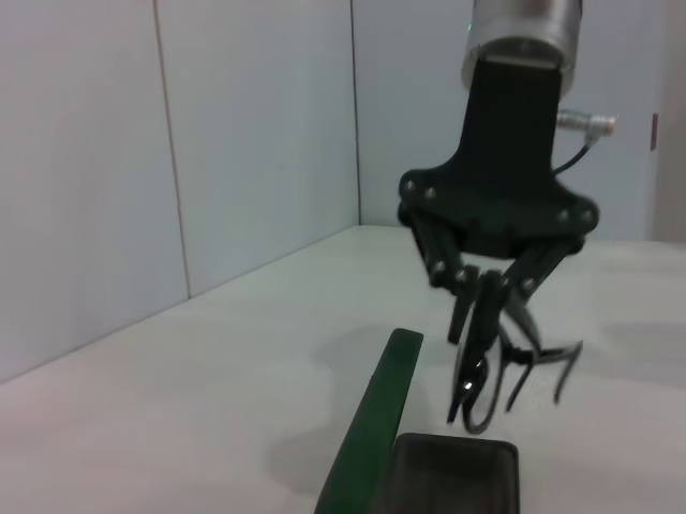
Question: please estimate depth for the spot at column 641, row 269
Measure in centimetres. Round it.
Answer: ~70 cm.

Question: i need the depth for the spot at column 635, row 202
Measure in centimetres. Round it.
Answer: ~81 cm.

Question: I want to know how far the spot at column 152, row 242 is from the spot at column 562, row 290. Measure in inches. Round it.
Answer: ~16 in.

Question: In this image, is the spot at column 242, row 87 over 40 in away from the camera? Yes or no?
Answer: No.

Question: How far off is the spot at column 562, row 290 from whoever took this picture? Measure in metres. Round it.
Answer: ~0.64 m.

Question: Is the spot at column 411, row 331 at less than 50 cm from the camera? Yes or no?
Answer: Yes.

